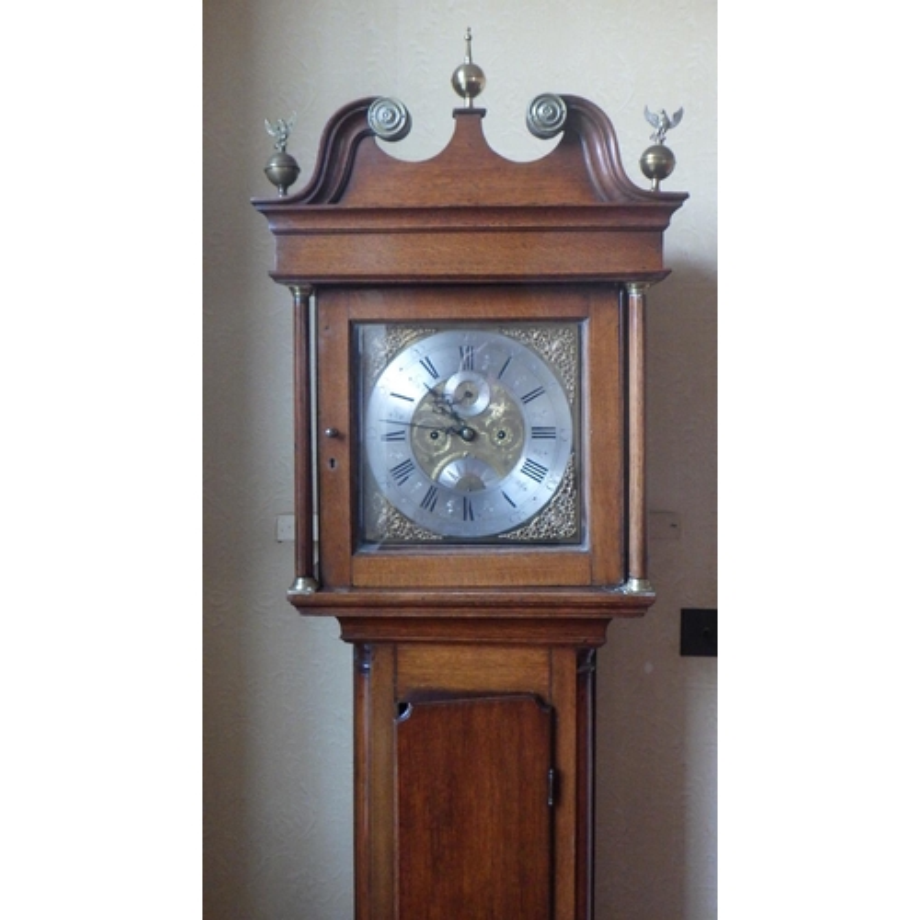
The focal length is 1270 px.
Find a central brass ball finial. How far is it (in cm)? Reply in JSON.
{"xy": [468, 74], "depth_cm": 169.6}
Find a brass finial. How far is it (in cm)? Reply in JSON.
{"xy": [657, 149], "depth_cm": 171.9}
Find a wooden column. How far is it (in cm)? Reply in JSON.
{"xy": [637, 437], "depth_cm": 174.3}
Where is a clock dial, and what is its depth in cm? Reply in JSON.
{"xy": [466, 435], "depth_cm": 177.3}
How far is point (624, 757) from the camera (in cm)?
213.6
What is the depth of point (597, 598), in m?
1.735
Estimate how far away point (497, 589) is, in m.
1.750
